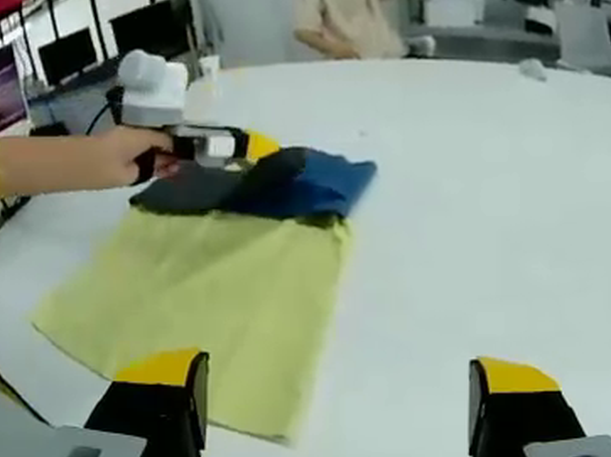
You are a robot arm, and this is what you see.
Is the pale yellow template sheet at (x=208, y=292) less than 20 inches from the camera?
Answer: yes
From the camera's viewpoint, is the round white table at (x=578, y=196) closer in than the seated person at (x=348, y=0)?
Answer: yes
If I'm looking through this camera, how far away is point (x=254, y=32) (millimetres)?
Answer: approximately 2468 millimetres
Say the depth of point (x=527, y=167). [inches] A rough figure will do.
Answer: approximately 18 inches
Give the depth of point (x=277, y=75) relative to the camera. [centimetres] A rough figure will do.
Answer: approximately 105 centimetres
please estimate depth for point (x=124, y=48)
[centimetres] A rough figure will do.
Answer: approximately 315 centimetres
